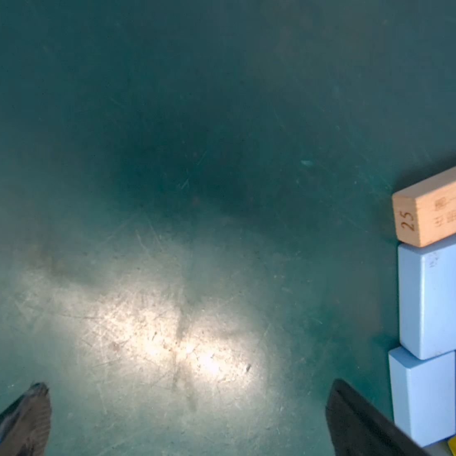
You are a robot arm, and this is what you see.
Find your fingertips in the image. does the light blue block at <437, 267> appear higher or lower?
higher
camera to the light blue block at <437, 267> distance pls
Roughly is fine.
14 centimeters
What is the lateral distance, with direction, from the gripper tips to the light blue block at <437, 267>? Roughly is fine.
right 12 centimeters
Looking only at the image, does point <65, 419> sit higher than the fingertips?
no
